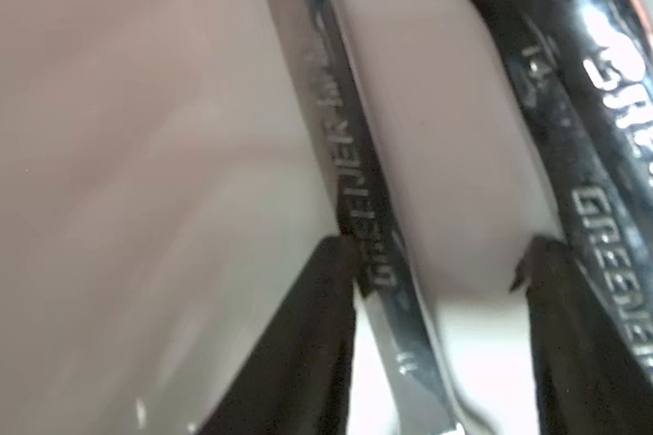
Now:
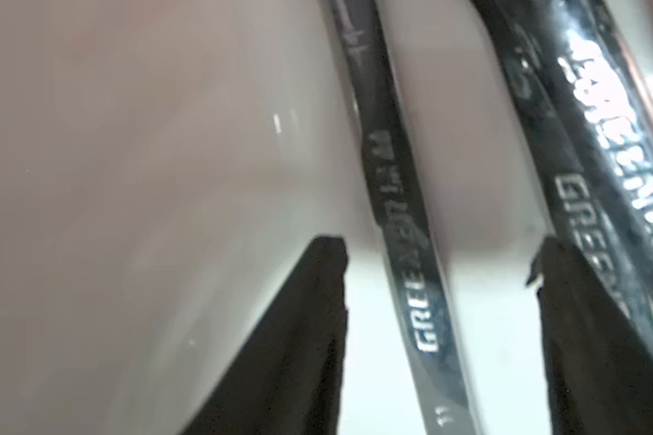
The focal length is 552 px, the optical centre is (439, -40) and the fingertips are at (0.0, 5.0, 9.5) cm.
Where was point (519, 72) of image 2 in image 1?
[525, 78]
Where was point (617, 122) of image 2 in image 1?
[650, 128]
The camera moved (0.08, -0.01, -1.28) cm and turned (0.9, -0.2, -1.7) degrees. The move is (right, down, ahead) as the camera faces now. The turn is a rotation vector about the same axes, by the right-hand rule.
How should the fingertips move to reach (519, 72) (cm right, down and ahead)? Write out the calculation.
Match in image 1: (525, 78)
Lens distortion: small
Corrected for the turn = (525, 78) rotated by (-0.9, 0.2, 1.7) degrees = (524, 90)
Disparity in y = 90 - 72 = 18 px
Pixels from centre = 90 - (-40) = 130 px
Depth = (focal length * move down - pixels from centre * move ahead) / disparity = (552 * (-0.01) - 130 * (-1.28)) / 18 = (-5.52 - (-166.4)) / 18 = 160.88 / 18 = 8.9 cm
Right of the camera = (x - centre x) * depth / focal length = (519 - 439) * 8.9 / 552 = 1.3 cm
Down from the camera = (y - centre y) * depth / focal length = (72 - (-40)) * 8.9 / 552 = 1.8 cm
Offset = (right, down, depth) - fingertips = (1.3, 1.8, 8.9) - (0.0, 5.0, 9.5) = (1.3, -3.2, -0.6) cm
If I closed now, would that point be between the fingertips? no
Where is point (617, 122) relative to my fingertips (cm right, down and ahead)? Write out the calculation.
Match in image 1: (650, 128)
Lens distortion: small
Corrected for the turn = (650, 128) rotated by (-0.9, 0.2, 1.7) degrees = (648, 144)
Disparity in x = 648 - 617 = 31 px
Pixels from centre = 648 - 439 = 209 px
Depth = (focal length * move right - pixels from centre * move ahead) / disparity = (552 * 0.08 - 209 * (-1.28)) / 31 = (44.16 - (-267.52)) / 31 = 311.68 / 31 = 10.1 cm
Right of the camera ~ 3.3 cm
Down from the camera ~ 2.8 cm
Offset = (right, down, depth) - fingertips = (3.3, 2.8, 10.1) - (0.0, 5.0, 9.5) = (3.3, -2.2, 0.6) cm
If I closed now, would that point be between the fingertips? no
